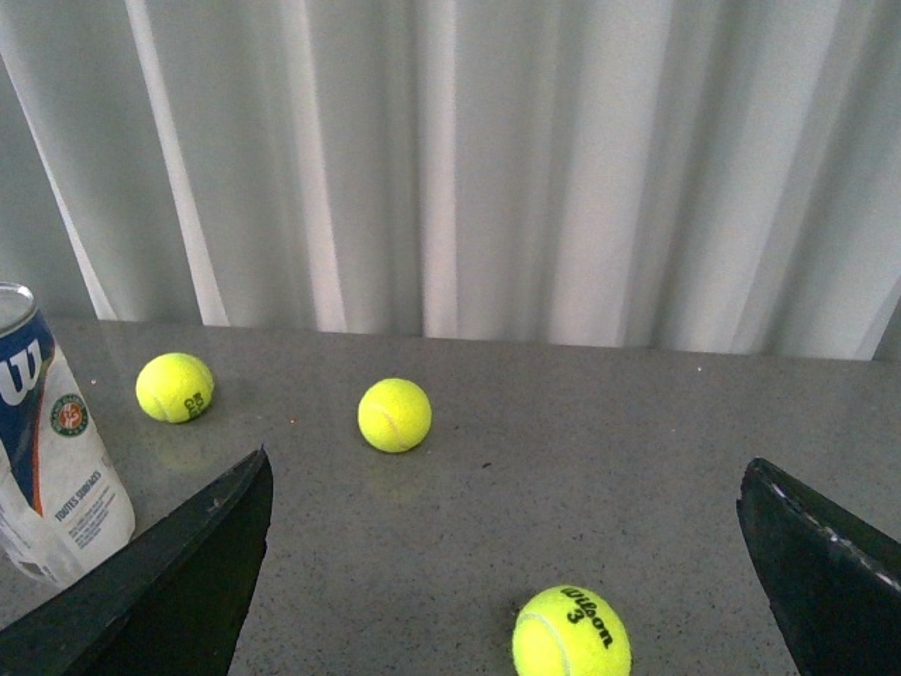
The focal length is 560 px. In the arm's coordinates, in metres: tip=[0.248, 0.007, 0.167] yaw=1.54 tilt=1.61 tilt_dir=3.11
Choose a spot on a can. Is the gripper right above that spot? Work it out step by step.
Can: at (54, 454)
Going straight down, the gripper lands: below the image
Error right in the image: about -0.259 m
Error up in the image: about 0.191 m
Image right, in the arm's axes = (cos(yaw), sin(yaw)) = (cos(1.54), sin(1.54)) = (0.031, 1.000)
Image up, in the arm's axes = (-sin(yaw), cos(yaw)) = (-1.000, 0.031)
Move = error right * image right + error up * image up = -0.259 * (0.031, 1.000) + 0.191 * (-1.000, 0.031) = (-0.199, -0.253) m
Goal = tip + move = (0.248, 0.007) + (-0.199, -0.253) = (0.049, -0.246) m
Distance to move = sqrt((-0.199)^2 + (-0.253)^2) = 0.322 m
Lined up (within 0.02 m)? 0.322 >= 0.02, so no
